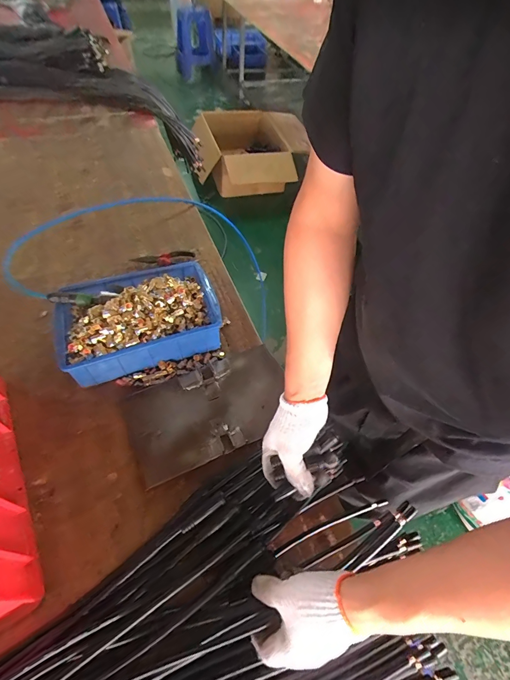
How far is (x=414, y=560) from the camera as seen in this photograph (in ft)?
1.120

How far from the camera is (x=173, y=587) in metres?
0.438

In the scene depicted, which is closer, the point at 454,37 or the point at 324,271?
the point at 454,37

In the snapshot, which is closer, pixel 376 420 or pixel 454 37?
pixel 454 37

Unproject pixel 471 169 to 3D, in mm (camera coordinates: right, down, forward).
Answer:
(142, -112, 221)

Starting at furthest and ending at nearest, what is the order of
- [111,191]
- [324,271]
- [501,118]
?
[111,191], [324,271], [501,118]

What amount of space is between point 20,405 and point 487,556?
2.274 ft

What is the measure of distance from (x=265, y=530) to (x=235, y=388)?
244 mm

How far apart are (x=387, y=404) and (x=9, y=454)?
581 millimetres

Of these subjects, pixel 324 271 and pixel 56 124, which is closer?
pixel 324 271

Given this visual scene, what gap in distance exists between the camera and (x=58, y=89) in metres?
1.480

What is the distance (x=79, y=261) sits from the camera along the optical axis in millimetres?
840

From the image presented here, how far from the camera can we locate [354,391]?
0.559 metres

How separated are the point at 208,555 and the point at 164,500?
4.36 inches

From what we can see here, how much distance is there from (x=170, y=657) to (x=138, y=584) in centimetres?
8.8

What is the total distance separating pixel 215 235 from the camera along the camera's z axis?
190.6 cm

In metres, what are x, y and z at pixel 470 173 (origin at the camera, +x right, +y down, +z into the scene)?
(0.143, -0.110, 0.223)

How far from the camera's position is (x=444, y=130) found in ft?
0.725

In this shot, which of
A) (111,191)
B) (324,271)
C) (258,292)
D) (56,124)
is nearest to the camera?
(324,271)

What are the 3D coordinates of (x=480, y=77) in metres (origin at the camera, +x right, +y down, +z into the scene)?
(0.132, -0.153, 0.197)

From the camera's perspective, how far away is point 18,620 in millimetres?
431

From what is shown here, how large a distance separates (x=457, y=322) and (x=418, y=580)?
0.808 ft

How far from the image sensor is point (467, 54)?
199 millimetres
